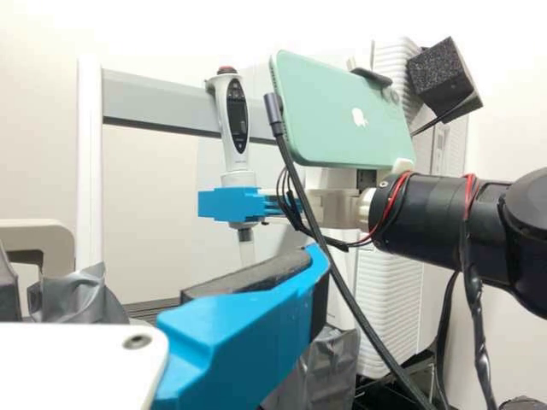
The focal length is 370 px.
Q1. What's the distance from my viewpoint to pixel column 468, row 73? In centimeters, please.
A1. 43.0 cm.

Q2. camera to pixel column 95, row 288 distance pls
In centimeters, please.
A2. 30.7 cm.

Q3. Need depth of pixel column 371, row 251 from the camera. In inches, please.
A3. 18.5 in.

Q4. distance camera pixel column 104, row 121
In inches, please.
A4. 14.2 in.

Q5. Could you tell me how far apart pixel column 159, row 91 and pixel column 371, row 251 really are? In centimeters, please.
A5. 30.8 cm.

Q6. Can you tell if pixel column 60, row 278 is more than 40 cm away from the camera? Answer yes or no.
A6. No.

